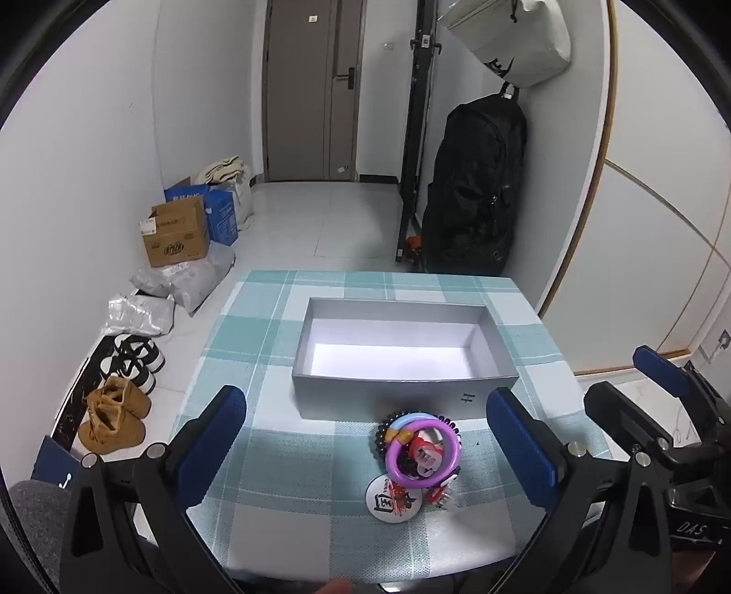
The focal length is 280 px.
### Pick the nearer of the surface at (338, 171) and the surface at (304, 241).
The surface at (304, 241) is closest.

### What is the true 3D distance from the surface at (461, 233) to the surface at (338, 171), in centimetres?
Looks like 211.7 cm.

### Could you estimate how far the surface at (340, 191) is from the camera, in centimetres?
Estimated at 212.0 cm.

